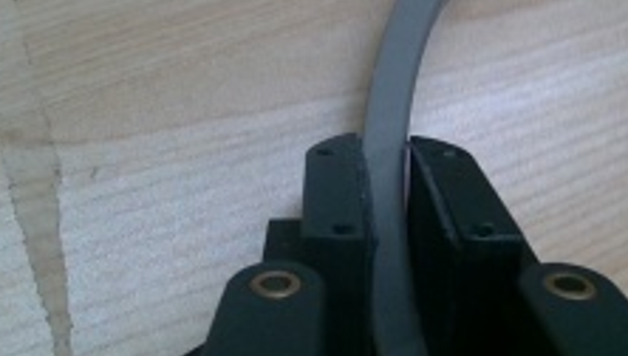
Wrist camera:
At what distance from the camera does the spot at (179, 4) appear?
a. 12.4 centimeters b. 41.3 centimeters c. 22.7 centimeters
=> a. 12.4 centimeters
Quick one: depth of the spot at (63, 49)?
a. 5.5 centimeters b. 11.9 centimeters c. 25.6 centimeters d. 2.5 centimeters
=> b. 11.9 centimeters
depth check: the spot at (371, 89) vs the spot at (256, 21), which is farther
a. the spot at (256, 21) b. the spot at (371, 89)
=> a. the spot at (256, 21)
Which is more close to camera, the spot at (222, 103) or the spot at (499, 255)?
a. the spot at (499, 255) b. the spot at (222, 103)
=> a. the spot at (499, 255)
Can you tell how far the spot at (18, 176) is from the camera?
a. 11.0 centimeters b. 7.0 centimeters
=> a. 11.0 centimeters
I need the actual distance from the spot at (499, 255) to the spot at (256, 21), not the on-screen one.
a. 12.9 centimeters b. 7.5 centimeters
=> b. 7.5 centimeters
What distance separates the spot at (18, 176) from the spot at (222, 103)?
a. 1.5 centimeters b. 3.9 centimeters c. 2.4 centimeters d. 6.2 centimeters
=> b. 3.9 centimeters
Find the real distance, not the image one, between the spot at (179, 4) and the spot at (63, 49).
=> 2.4 centimeters
